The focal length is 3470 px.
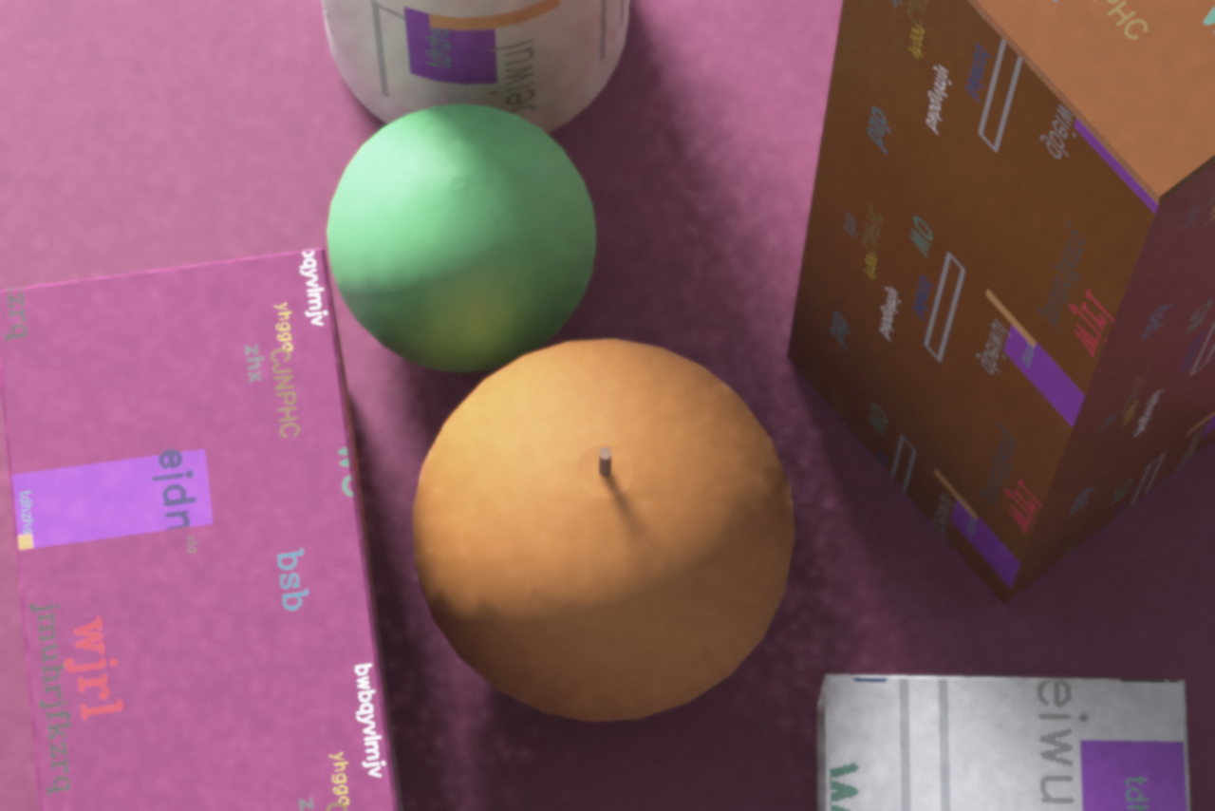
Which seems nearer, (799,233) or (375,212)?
(375,212)

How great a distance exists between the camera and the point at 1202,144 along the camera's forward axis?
0.546 metres

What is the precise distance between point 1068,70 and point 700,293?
220 millimetres

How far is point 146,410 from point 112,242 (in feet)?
0.342

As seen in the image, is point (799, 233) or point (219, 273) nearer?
point (219, 273)

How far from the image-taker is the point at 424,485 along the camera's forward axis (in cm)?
69.4

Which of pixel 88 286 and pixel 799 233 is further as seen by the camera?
pixel 799 233

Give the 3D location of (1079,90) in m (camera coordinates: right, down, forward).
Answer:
(0.075, -0.050, 0.550)

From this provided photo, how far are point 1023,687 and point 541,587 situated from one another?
105 mm

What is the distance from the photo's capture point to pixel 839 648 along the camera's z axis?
734 millimetres

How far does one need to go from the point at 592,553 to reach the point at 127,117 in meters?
0.177

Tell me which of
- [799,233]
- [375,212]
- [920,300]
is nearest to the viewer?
[920,300]

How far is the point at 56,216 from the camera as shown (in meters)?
0.768

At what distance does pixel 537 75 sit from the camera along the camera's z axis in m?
0.747

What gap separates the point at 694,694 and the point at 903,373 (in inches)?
3.03

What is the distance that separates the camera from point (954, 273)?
2.094ft

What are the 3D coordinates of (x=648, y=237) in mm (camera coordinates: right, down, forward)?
(9, -37, 768)

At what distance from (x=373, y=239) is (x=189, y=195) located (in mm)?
73

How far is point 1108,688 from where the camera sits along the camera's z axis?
705 mm

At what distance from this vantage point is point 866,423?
2.423 feet

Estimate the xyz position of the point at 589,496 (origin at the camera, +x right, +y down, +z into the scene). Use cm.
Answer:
(-0.3, 1.8, 67.0)

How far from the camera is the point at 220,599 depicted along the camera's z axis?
2.156ft

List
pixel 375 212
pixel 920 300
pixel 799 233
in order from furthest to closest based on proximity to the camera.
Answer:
pixel 799 233 > pixel 375 212 > pixel 920 300
